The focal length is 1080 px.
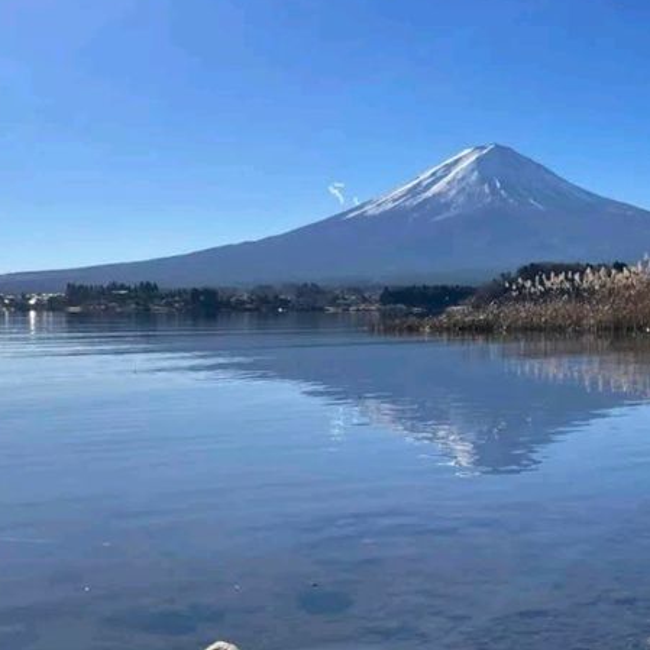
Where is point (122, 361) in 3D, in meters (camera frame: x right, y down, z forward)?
(-3.60, 0.65, 19.15)

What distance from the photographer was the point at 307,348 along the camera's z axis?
888 inches

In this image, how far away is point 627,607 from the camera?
4071 millimetres

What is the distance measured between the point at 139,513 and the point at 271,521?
80cm

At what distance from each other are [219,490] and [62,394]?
6.91m

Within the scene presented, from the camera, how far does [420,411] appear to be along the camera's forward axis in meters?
10.5

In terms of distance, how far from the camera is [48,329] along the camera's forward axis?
38.1 meters

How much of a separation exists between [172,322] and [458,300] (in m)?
17.8

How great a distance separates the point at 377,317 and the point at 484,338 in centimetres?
1867

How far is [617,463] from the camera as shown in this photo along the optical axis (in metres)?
7.29

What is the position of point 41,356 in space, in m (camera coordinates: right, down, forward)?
(-5.52, 0.62, 20.95)

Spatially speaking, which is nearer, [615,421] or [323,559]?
[323,559]

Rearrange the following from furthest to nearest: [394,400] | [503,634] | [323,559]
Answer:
1. [394,400]
2. [323,559]
3. [503,634]

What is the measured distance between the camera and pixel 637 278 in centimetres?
2580

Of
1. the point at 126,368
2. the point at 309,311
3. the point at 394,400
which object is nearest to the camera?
the point at 394,400

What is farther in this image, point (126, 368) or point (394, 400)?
point (126, 368)

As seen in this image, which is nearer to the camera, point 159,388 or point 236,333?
point 159,388

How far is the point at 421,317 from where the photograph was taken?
128ft

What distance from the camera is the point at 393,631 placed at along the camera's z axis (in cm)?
388

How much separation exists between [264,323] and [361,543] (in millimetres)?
35451

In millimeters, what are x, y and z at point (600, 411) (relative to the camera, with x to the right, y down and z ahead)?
(2650, 838, 10320)

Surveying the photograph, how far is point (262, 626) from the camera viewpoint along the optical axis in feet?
13.1

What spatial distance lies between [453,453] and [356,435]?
133 centimetres
